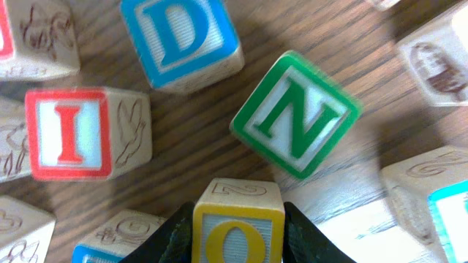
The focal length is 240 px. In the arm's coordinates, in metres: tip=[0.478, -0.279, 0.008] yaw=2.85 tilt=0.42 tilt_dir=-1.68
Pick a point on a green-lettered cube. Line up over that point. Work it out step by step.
Green-lettered cube: at (297, 114)
Going straight down, the gripper lands at: (233, 215)
Offset right in the picture ≈ 0.020 m
Offset up in the picture ≈ 0.041 m
Picture right, in the arm's axes = (cos(yaw), sin(yaw)) = (cos(2.85), sin(2.85)) = (-0.958, 0.287)
Picture up, in the arm's axes = (-sin(yaw), cos(yaw)) = (-0.287, -0.958)
Move = offset right × picture right + offset up × picture up = 0.020 × (-0.958, 0.287) + 0.041 × (-0.287, -0.958) = (-0.031, -0.034) m
Target = tip + move = (0.478, -0.279) + (-0.031, -0.034) = (0.447, -0.313) m
Length of the move = √((-0.031)² + (-0.034)²) = 0.046 m
Lined up already (within 0.02 m)? 0.046 ≥ 0.02, so no
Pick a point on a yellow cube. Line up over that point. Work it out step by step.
Yellow cube: at (239, 207)
Going straight down, the gripper lands at: (233, 215)
Offset right in the picture ≈ 0.004 m
Offset up in the picture ≈ 0.011 m
Picture right, in the arm's axes = (cos(yaw), sin(yaw)) = (cos(2.85), sin(2.85)) = (-0.958, 0.287)
Picture up, in the arm's axes = (-sin(yaw), cos(yaw)) = (-0.287, -0.958)
Move = offset right × picture right + offset up × picture up = 0.004 × (-0.958, 0.287) + 0.011 × (-0.287, -0.958) = (-0.007, -0.009) m
Target = tip + move = (0.478, -0.279) + (-0.007, -0.009) = (0.471, -0.288) m
Length of the move = √((-0.007)² + (-0.009)²) = 0.011 m
Lined up already (within 0.02 m)? 0.011 < 0.02, so yes
